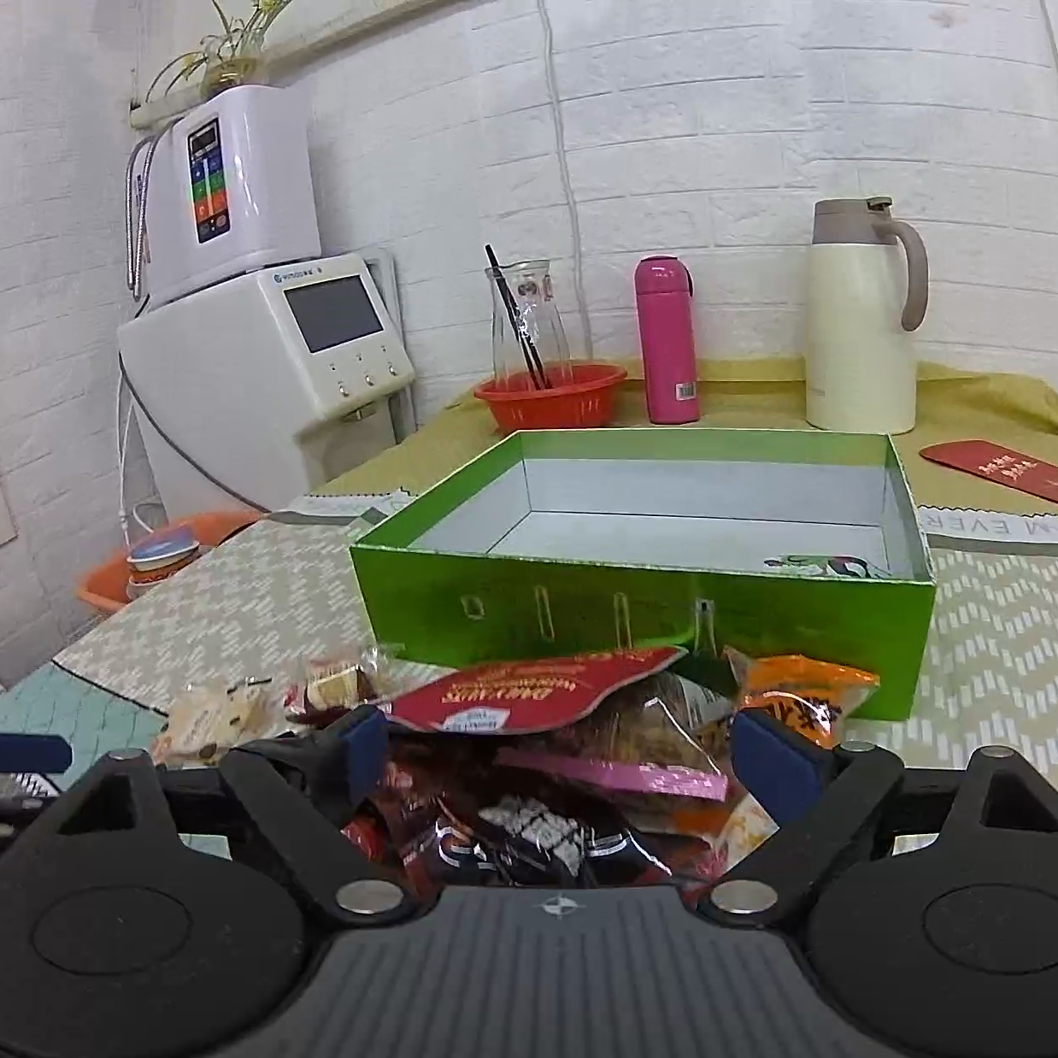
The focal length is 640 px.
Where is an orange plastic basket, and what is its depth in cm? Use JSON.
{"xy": [584, 402], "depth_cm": 70.8}
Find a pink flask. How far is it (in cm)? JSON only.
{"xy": [661, 279], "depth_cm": 67.9}
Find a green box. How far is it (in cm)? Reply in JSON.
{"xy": [584, 537], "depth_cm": 46.2}
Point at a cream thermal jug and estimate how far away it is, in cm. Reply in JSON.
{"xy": [865, 302], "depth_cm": 57.5}
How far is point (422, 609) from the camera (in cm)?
32.6
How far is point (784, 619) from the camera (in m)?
0.245
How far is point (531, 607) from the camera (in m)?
0.295
